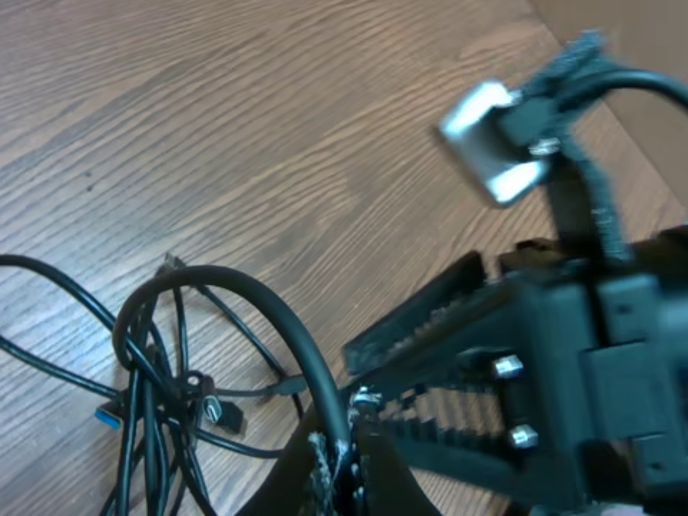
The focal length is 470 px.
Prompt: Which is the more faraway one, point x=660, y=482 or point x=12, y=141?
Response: Point x=12, y=141.

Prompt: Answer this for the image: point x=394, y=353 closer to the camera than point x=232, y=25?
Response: Yes.

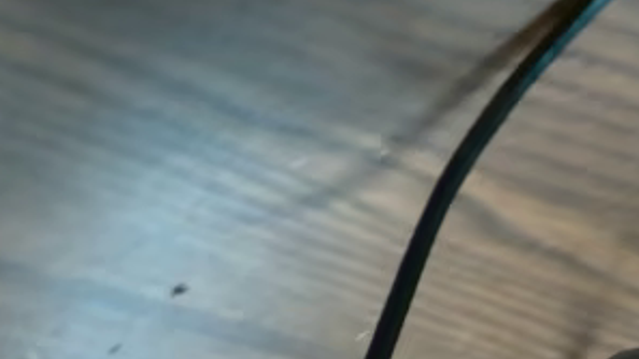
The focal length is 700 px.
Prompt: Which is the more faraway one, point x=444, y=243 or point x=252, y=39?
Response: Point x=444, y=243.

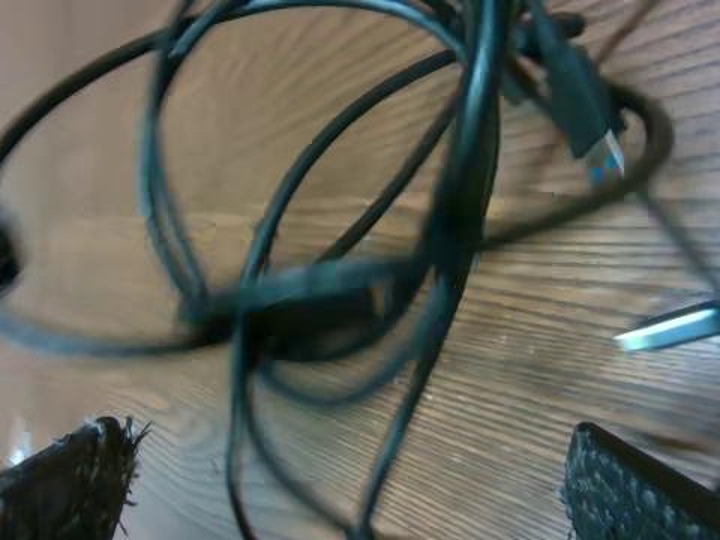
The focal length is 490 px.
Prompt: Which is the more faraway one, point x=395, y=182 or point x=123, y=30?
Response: Point x=123, y=30.

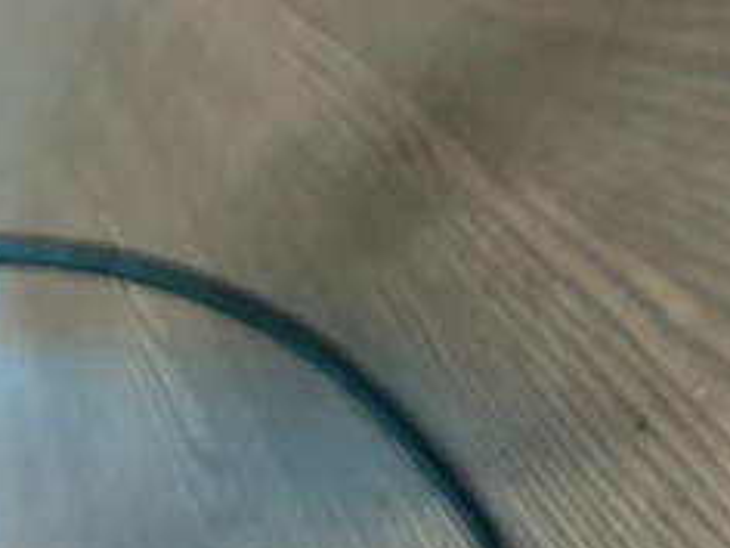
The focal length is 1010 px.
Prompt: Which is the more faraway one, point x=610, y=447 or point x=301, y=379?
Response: Point x=301, y=379.

